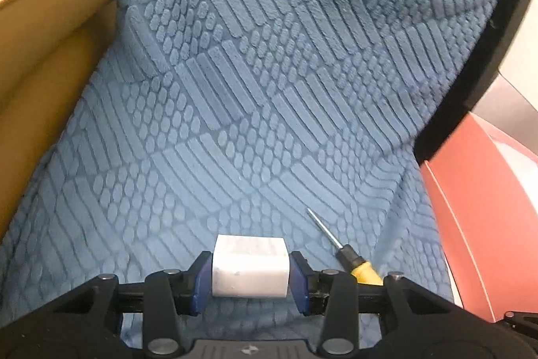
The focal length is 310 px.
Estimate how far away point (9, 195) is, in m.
0.119
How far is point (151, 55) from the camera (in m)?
0.209
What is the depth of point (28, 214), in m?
0.127
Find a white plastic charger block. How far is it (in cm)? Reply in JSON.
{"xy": [248, 266], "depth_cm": 13.4}
